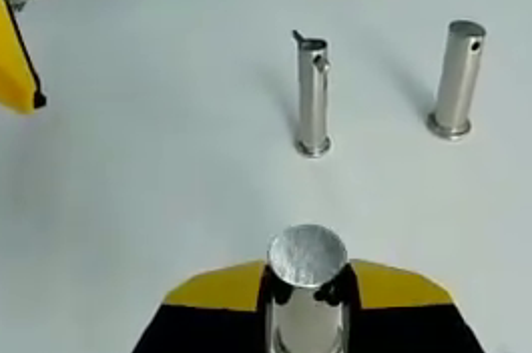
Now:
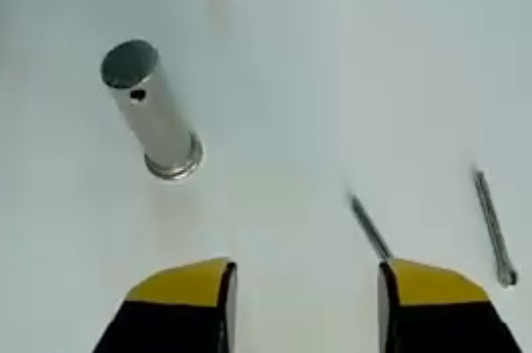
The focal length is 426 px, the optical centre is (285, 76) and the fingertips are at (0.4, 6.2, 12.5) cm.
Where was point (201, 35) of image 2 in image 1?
[306, 203]
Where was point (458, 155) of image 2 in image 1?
out of view
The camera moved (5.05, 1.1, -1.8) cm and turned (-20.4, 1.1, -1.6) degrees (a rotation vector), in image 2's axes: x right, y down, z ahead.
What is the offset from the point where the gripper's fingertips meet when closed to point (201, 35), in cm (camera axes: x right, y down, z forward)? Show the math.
Match in image 1: (306, 203)
Lens distortion: small
Without the rotation = (306, 203) rotated by (20.4, -1.1, 1.6) degrees = (296, 48)
Shift in x = 296 − 201 = 95 px
Pixels from centre = 296 − 285 = 11 px
Depth = (focal length × move right − pixels from centre × move ahead) ÷ shift = (426 × 5.05 − 11 × (-1.8)) ÷ 95 = (2151.3 − (-19.8)) ÷ 95 = 2171.1 ÷ 95 = 22.9 cm
Right of the camera = (x − centre x) × depth ÷ focal length = (201 − 285) × 22.9 ÷ 426 = -4.5 cm
Down from the camera = (y − centre y) × depth ÷ focal length = (35 − 76) × 22.9 ÷ 426 = -2.2 cm
From the fingertips = (right, down, depth) − fingertips = (-4.5, -2.2, 22.9) − (0.4, 6.2, 12.5) = (-4.9, -8.4, 10.4) cm
Between the fingers? no
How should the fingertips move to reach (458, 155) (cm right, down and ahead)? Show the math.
Match in image 1: out of view, so can't triangulate
Depth by eye ≈ 17.5 cm
Right of the camera ≈ 7.7 cm
Down from the camera ≈ 3.5 cm
From the fingertips = (right, down, depth) − fingertips = (7.7, 3.5, 17.5) − (0.4, 6.2, 12.5) = (7.3, -2.7, 5.0) cm
Between the fingers? no
